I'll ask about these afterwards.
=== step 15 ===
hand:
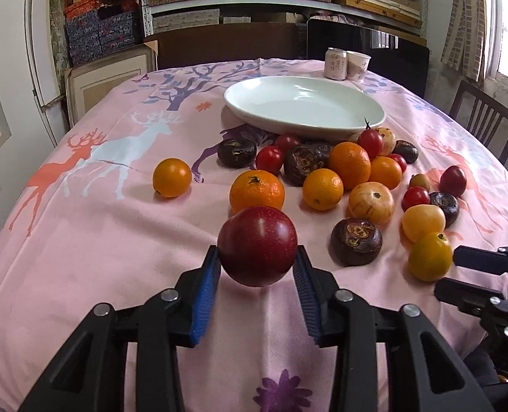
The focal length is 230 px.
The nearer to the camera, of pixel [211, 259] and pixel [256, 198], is pixel [211, 259].
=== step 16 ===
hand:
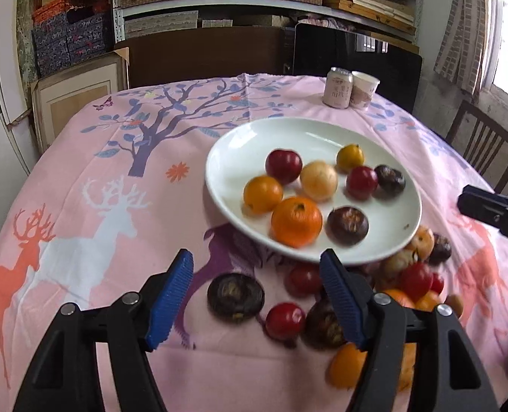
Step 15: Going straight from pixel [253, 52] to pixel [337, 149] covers 122.3 centimetres.
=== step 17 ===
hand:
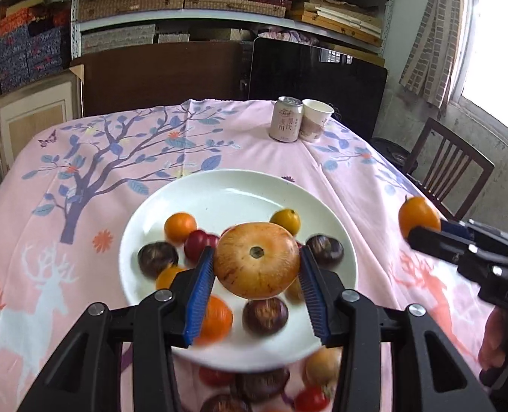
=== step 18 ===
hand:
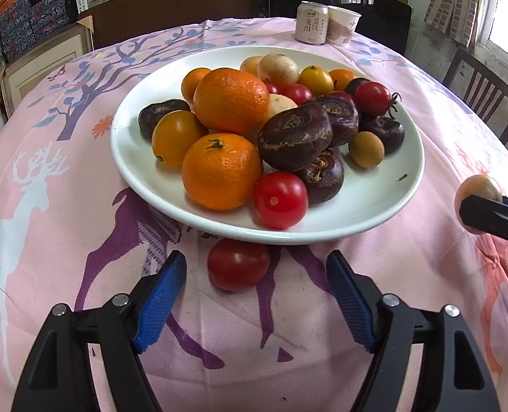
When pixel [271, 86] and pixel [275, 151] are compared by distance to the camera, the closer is pixel [275, 151].
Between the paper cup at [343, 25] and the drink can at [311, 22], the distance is 7.0 centimetres.
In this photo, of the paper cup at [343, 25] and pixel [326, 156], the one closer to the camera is pixel [326, 156].
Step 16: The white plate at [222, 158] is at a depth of 26.4 centimetres.
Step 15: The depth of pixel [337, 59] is 50.1 centimetres.
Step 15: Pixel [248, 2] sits 91.3 centimetres from the camera.
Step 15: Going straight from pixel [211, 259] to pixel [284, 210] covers 10.8 centimetres.
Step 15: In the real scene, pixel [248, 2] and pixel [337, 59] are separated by 88.5 centimetres, point to point.
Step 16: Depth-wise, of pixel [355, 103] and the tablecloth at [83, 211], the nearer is the tablecloth at [83, 211].
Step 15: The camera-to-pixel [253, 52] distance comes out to 110.8 centimetres.
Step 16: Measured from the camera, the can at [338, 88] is 44.5 centimetres away.
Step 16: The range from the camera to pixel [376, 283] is 18.0 centimetres.
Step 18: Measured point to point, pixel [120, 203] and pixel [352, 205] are 15.9 centimetres apart.
